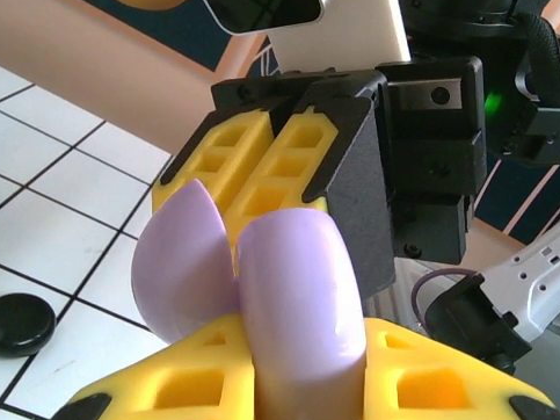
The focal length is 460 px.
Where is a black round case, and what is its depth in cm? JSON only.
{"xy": [15, 323], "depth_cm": 31.6}
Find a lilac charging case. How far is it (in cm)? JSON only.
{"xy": [293, 325], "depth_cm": 6.9}
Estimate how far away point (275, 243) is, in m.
0.077
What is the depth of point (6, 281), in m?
0.358
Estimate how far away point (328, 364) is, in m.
0.067
